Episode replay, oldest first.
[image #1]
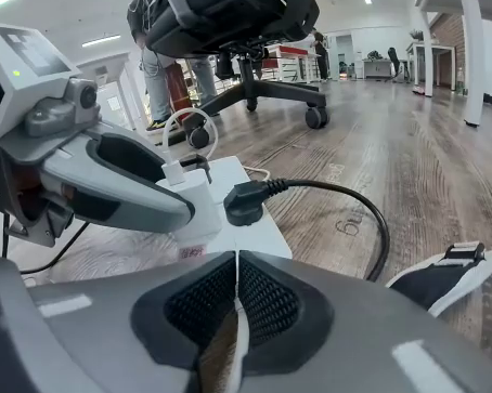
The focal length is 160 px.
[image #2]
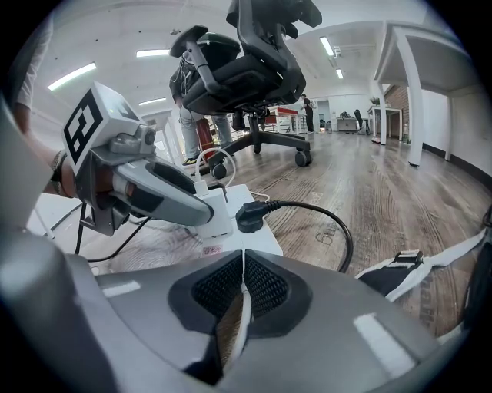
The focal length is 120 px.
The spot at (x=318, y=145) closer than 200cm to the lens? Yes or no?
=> Yes.
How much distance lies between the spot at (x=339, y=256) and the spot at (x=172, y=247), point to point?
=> About 25.3cm.
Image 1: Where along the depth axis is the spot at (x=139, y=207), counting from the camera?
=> About 8.5cm.
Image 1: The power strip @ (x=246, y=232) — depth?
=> About 13.6cm.
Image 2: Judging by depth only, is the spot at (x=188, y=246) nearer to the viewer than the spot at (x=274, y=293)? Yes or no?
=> No.
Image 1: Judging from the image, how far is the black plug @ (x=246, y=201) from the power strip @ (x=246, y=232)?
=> About 2.5cm.
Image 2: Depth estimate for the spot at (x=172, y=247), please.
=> About 17.3cm.
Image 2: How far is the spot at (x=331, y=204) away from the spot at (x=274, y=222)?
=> About 12.3cm.
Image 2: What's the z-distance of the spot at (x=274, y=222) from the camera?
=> About 19.2cm.
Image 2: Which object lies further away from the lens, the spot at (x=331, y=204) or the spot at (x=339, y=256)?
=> The spot at (x=331, y=204).
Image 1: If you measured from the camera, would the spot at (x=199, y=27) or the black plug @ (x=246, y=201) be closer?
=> The black plug @ (x=246, y=201).
